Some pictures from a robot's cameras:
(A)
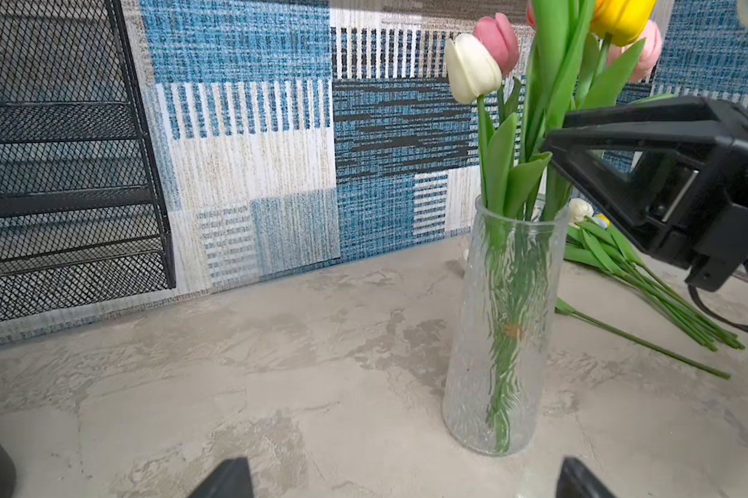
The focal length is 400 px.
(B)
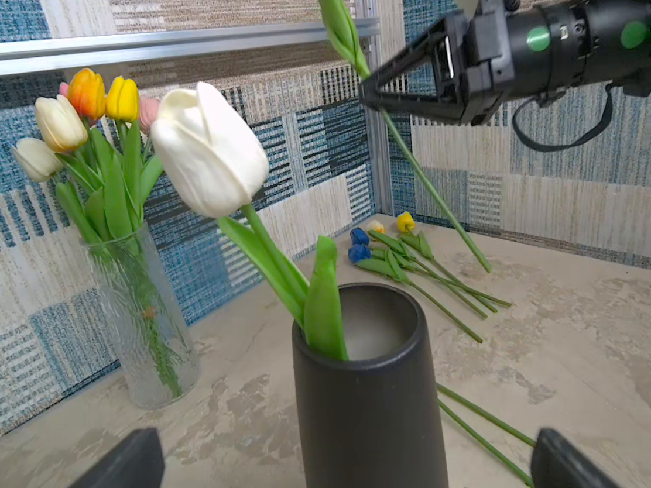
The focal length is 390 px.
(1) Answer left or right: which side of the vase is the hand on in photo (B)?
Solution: right
